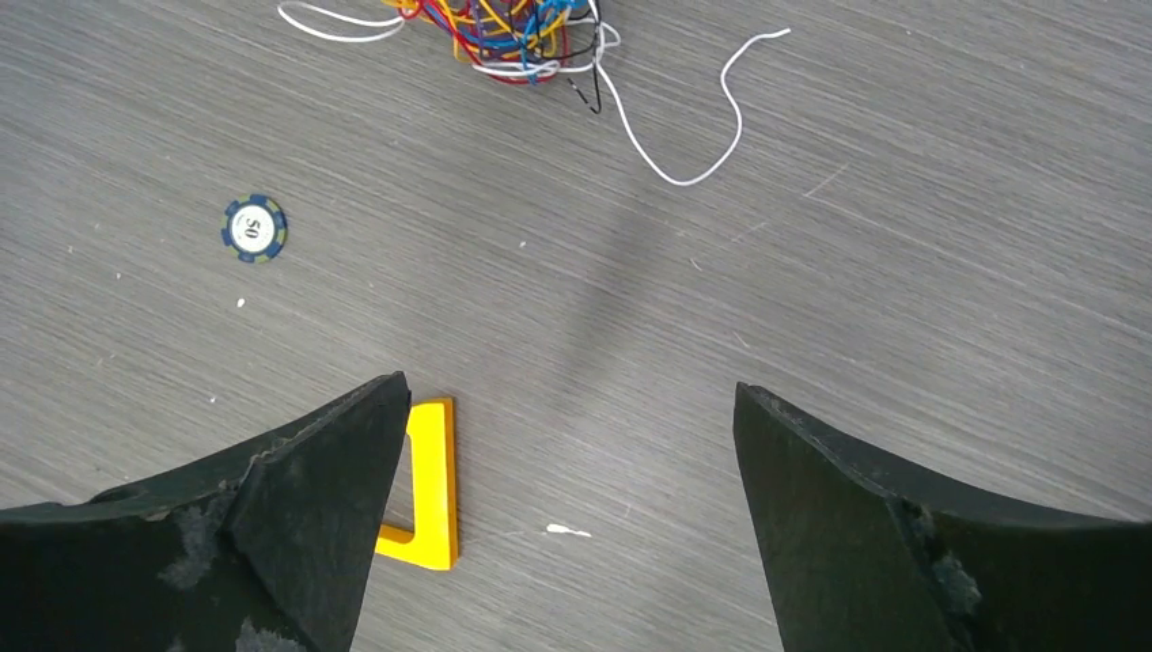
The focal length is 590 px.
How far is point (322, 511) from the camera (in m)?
0.103
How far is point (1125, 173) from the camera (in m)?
0.297
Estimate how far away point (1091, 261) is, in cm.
30.1
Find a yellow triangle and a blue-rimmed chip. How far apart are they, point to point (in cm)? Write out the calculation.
Yellow triangle: at (425, 546), depth ≈ 32.9 cm
Blue-rimmed chip: at (253, 230), depth ≈ 34.1 cm
Difference in the image plane ≈ 20.8 cm
Depth difference = 34.1 − 32.9 = 1.2 cm
Distance = √(difference in the image plane² + depth difference²) = √(20.8² + 1.2²) = 20.8 cm
